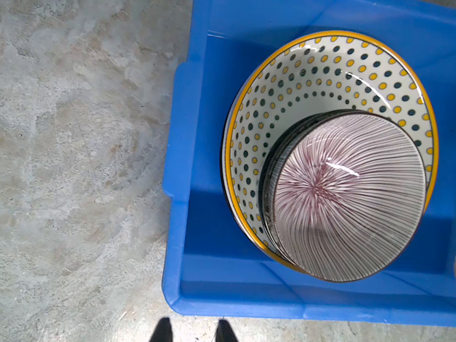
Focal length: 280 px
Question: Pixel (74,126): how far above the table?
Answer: It's 0 mm up.

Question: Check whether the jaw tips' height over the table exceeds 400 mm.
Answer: No

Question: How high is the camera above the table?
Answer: The camera is at 294 mm.

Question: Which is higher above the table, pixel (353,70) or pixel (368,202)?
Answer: Pixel (368,202) is higher.

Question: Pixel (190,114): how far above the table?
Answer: Its height is 98 mm.

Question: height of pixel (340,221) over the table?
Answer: Its height is 79 mm.

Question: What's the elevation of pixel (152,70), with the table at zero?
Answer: Its height is 0 mm.

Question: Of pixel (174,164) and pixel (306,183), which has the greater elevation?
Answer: It's pixel (174,164).

